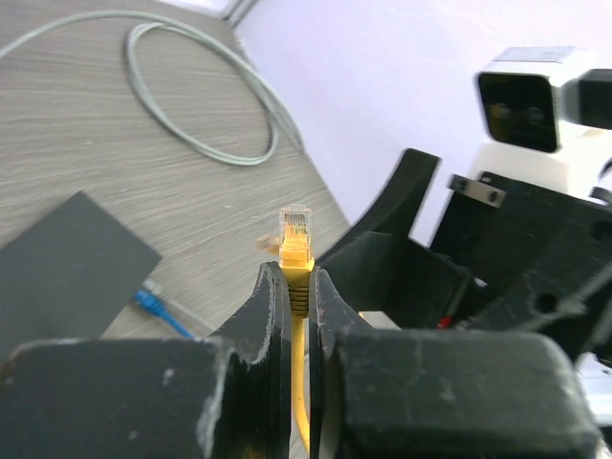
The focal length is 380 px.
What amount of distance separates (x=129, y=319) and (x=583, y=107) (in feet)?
1.22

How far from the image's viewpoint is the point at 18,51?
0.40m

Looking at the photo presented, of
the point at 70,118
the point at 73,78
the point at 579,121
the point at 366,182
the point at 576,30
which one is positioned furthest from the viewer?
the point at 366,182

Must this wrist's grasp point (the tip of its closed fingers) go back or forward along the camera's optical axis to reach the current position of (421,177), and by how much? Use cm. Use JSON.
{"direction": "forward", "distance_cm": 5.4}

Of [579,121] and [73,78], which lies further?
[73,78]

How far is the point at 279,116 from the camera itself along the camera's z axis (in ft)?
2.46

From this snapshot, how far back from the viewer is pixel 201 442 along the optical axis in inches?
1.19

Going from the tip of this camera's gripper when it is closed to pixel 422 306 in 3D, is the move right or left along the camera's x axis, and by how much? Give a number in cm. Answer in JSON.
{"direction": "right", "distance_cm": 6.7}

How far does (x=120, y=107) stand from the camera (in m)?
0.46

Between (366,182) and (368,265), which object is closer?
(368,265)

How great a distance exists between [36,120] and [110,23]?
0.23m

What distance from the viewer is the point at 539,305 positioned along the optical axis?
0.442 feet

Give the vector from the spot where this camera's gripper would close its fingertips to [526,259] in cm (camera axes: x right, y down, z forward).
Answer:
(10.1, -0.6, 1.6)

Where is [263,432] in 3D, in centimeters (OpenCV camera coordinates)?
(-0.7, 3.4, 6.2)

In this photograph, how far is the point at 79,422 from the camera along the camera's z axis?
0.03 metres

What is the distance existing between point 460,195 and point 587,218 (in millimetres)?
76

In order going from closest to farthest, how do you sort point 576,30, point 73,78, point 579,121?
point 579,121 < point 73,78 < point 576,30

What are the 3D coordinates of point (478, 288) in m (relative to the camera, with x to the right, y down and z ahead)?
(0.088, 0.029, 0.191)

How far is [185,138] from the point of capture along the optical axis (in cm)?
50.9

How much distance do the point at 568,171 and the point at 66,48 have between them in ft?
1.73

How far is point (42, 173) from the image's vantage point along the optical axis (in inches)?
14.00

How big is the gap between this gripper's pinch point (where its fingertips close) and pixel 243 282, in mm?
338

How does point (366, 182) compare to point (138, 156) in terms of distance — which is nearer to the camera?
point (138, 156)

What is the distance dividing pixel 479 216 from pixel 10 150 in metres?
0.40

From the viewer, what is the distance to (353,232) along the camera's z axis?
0.20m

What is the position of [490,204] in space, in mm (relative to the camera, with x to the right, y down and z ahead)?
(92, -14, 188)

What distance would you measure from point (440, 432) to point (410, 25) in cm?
73.5
